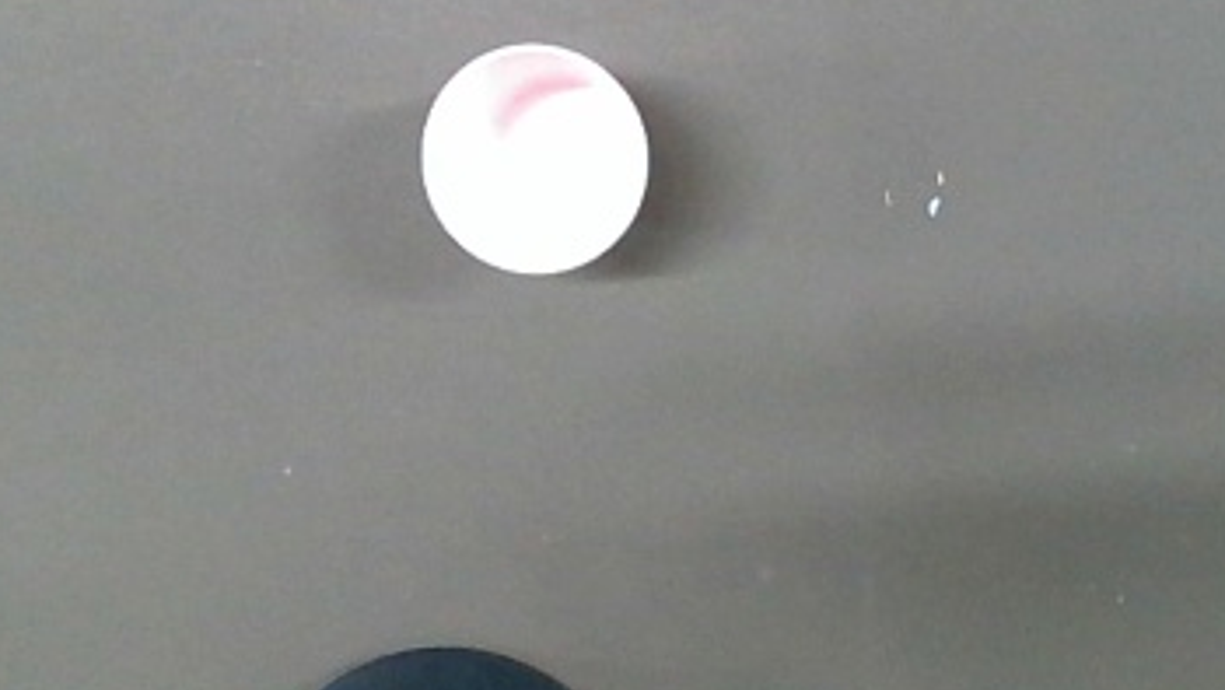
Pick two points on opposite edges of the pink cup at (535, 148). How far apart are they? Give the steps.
Actual span: about 8.4 cm
Opposite edges: (535, 43), (535, 274)
Span in the image = 274 - 43 = 231 px
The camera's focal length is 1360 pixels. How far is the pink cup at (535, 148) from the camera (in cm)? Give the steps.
Depth = focal length * actual span / span in the image = 1360 * 8.4 / 231 = 49.5 cm
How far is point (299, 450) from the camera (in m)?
0.563
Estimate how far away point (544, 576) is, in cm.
56.9
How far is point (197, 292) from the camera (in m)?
0.551
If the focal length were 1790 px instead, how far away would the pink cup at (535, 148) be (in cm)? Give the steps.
Depth = focal length * actual span / span in the image = 1790 * 8.4 / 231 = 65.1 cm
